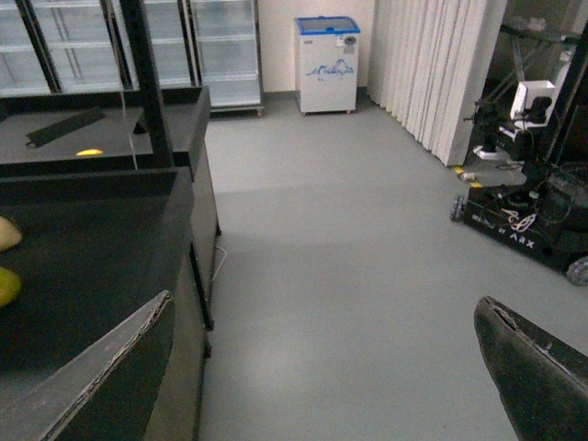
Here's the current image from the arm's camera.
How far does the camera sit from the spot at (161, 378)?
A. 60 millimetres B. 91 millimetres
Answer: B
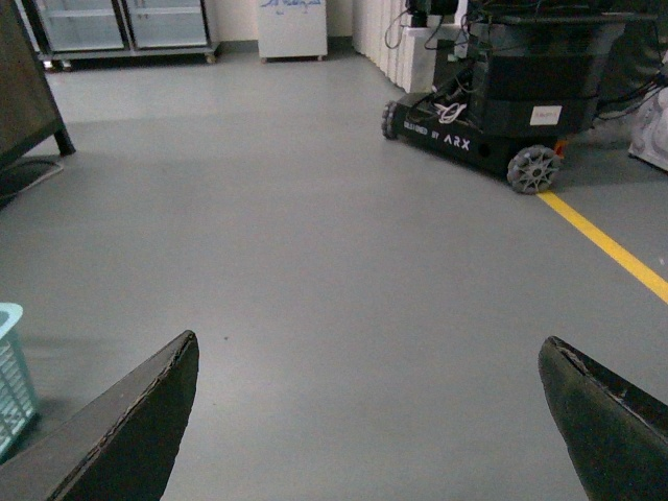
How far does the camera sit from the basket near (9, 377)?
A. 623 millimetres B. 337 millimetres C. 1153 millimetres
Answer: A
